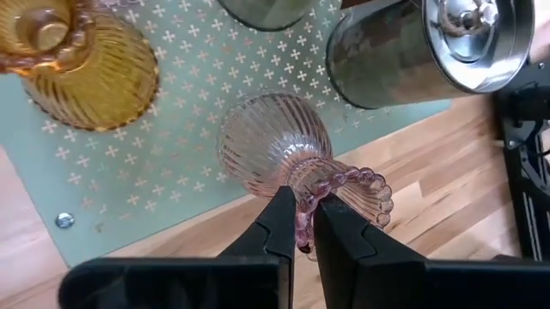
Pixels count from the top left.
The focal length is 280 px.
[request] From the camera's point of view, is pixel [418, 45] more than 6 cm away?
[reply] yes
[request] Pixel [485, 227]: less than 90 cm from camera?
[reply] yes
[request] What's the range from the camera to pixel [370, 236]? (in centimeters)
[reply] 6.7 cm
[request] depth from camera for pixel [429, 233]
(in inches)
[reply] 18.4 in
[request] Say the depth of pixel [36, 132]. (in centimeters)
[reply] 15.5 cm
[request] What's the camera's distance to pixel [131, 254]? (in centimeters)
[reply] 31.6 cm
